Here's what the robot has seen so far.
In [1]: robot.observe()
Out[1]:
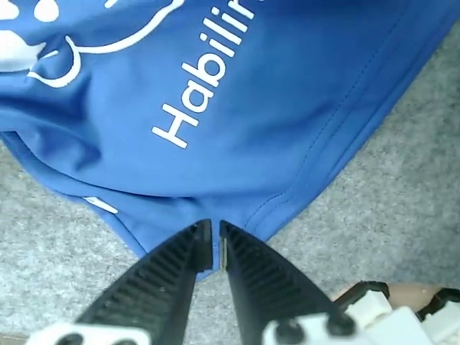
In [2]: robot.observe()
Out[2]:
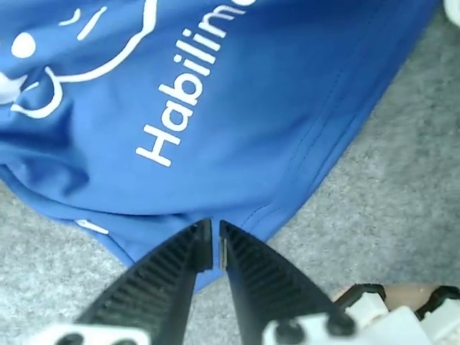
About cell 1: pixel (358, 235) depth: 8 inches
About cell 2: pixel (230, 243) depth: 5 inches
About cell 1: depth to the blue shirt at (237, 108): 6 inches
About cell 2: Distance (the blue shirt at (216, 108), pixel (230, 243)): 3 inches
